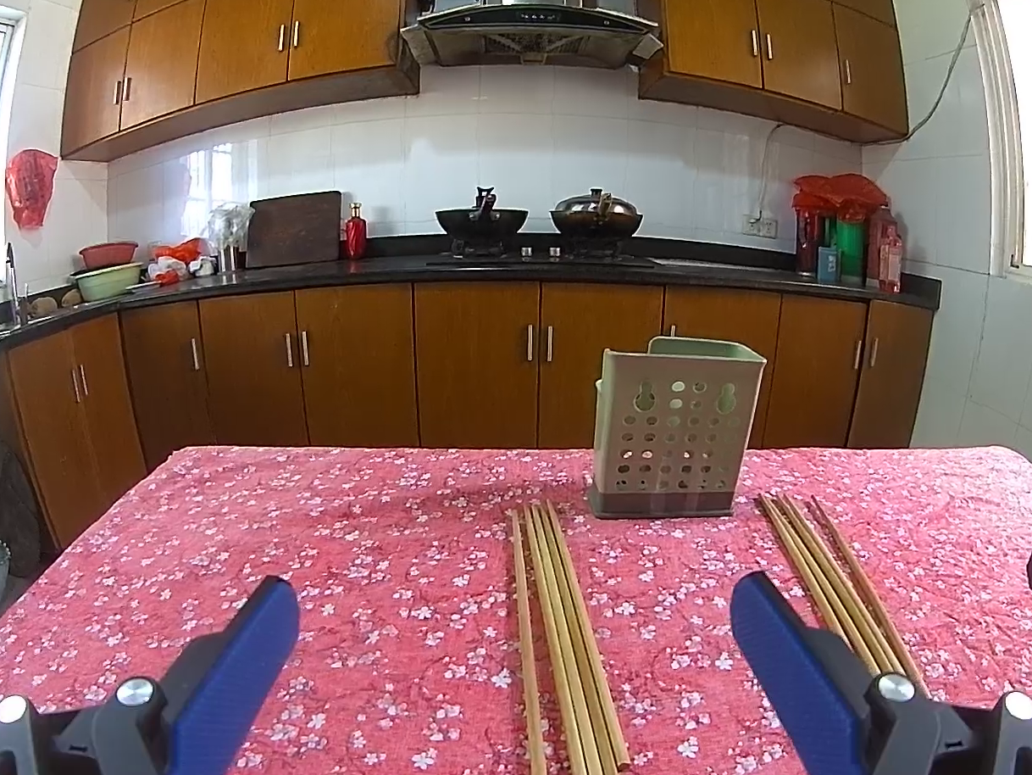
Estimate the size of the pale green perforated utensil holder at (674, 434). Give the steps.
Real size ≈ 15.6 cm
Opposite edges: (669, 517), (684, 338)
Apparent size = √((684 − 669)² + (517 − 338)²) = 180 px
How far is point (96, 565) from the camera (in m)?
0.313
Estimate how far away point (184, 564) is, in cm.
33.3
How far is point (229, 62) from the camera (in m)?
1.321
